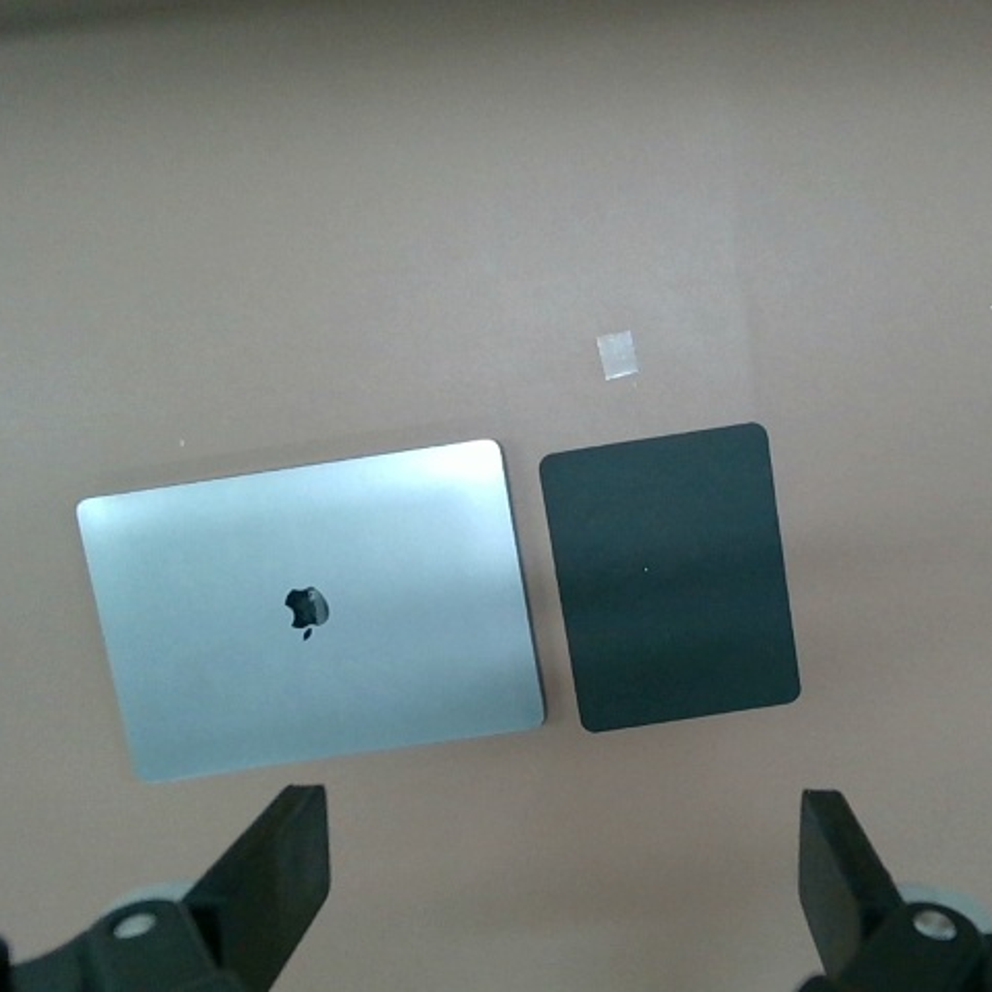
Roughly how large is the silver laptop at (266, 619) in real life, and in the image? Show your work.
Physical size: about 30.4 cm
Endpoints: (107, 643), (522, 581)
Size in pixels = sqrt((522 - 107)^2 + (643 - 581)^2) = 420 px
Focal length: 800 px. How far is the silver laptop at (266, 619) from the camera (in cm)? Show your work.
Distance = focal length * physical size / size in pixels = 800 * 30.4 / 420 = 57.9 cm
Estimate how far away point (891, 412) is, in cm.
56.9
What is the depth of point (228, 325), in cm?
55.9
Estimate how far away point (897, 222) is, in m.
0.55
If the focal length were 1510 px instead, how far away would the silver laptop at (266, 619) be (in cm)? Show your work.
Distance = focal length * physical size / size in pixels = 1510 * 30.4 / 420 = 109.3 cm
